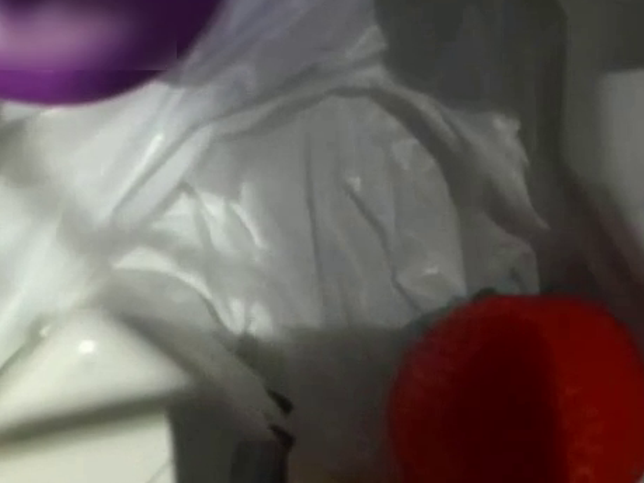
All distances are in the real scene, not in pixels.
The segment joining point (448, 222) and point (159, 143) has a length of 5.1 centimeters.
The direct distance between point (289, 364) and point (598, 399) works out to 5.8 centimeters.
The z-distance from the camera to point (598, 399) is 15.7 centimeters.
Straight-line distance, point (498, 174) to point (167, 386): 6.6 centimeters.
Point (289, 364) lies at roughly 18.9 centimeters from the camera.
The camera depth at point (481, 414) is 15.8 centimeters.
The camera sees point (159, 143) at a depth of 17.4 centimeters.
